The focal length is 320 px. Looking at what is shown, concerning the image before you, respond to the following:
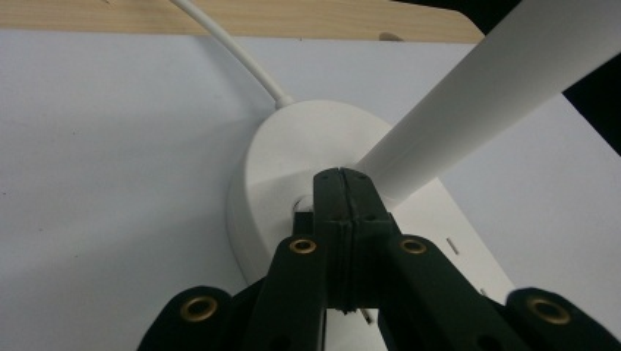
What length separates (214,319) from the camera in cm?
5.3

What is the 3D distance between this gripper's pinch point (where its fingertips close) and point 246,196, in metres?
0.032

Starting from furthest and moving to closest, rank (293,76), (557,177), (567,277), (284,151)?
(557,177), (567,277), (293,76), (284,151)

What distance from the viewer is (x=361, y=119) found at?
151 mm

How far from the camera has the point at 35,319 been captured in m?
0.091

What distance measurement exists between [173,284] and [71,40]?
11.9cm

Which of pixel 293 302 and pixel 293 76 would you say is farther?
pixel 293 76

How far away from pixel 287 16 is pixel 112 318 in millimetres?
242

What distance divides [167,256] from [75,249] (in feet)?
0.093

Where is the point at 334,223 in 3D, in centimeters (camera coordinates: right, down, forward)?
(0.6, 1.1, 7.6)

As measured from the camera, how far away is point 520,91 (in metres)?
0.073

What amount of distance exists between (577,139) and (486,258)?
31.6cm

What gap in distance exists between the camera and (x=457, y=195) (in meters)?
0.209

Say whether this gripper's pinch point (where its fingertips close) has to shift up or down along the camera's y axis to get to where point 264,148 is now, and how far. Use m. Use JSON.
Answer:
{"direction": "up", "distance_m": 0.018}

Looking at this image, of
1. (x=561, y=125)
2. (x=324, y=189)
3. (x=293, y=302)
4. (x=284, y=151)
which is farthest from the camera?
(x=561, y=125)

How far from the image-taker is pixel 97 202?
0.113 m

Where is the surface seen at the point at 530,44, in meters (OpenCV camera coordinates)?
(0.047, -0.028, 0.067)

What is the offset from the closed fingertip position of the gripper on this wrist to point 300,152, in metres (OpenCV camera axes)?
(-0.013, -0.016, 0.011)

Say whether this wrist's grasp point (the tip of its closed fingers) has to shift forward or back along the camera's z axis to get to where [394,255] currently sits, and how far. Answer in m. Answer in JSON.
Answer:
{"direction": "back", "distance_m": 0.046}

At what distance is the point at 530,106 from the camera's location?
0.250ft

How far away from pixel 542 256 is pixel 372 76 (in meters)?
0.172

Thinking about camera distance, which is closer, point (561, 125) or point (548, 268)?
point (548, 268)

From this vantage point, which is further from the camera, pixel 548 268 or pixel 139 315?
pixel 548 268

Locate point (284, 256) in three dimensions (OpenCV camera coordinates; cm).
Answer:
(-0.5, 1.7, 6.6)

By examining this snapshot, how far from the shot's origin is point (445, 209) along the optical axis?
14.5 cm

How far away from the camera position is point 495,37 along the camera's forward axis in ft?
0.241

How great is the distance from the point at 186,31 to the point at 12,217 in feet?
0.481
